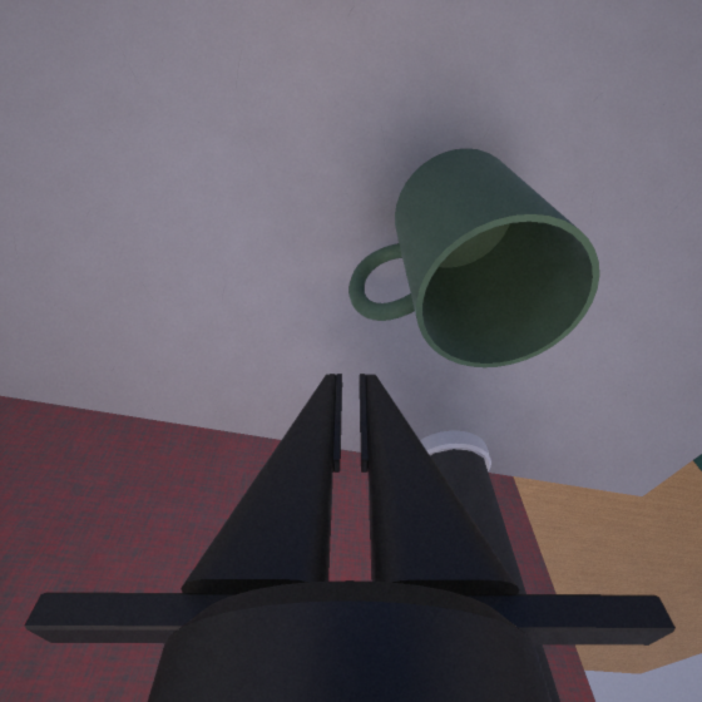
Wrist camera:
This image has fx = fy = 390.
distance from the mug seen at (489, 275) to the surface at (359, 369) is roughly fifteen centimetres
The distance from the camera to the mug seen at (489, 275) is twenty-seven centimetres.
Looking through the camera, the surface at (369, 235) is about twenty-eight centimetres away.
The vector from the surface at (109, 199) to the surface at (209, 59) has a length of twelve centimetres.
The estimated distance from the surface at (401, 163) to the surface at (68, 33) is twenty centimetres.
